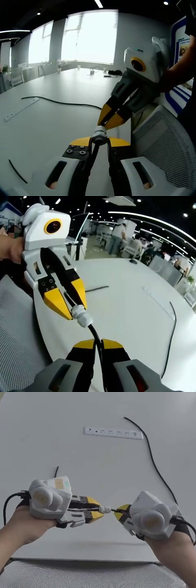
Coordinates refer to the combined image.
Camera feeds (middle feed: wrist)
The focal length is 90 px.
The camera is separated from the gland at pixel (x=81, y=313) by 11 cm.
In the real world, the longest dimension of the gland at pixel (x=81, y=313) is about 3 cm.
